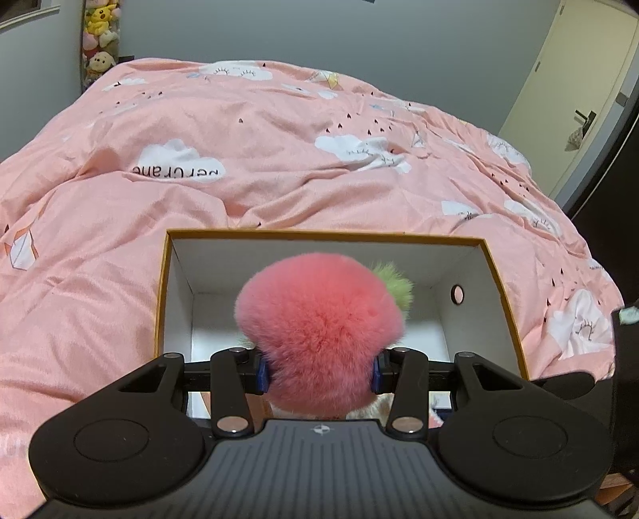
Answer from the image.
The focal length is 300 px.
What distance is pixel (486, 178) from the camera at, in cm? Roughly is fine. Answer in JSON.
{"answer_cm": 76}
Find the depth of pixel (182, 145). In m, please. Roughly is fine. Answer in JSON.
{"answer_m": 0.40}
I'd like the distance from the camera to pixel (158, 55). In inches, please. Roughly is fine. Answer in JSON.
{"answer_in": 53}
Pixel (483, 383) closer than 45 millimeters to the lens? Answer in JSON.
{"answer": false}
